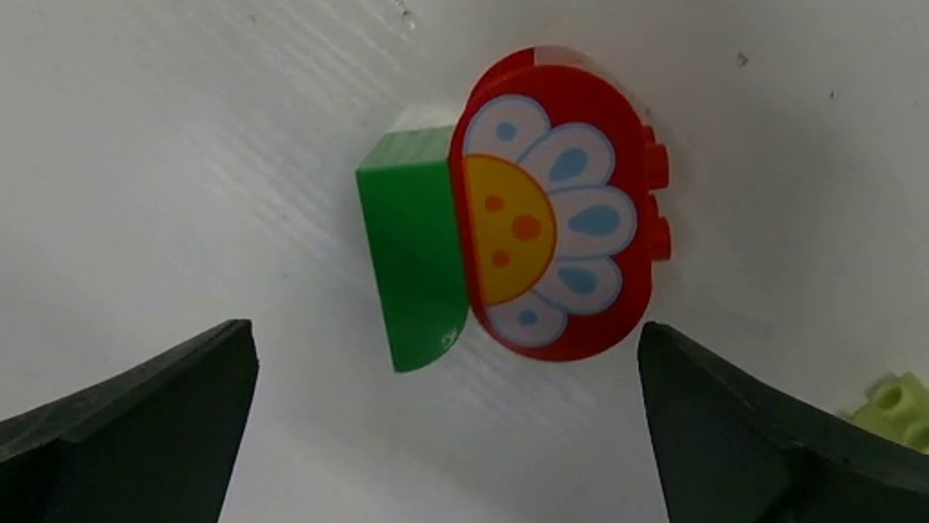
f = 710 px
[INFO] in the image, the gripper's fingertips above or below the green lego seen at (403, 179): Below.
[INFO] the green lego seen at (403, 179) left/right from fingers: 0.3 inches to the left.
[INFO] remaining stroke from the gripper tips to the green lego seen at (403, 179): 0.7 inches.
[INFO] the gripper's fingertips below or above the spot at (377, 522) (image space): Above.
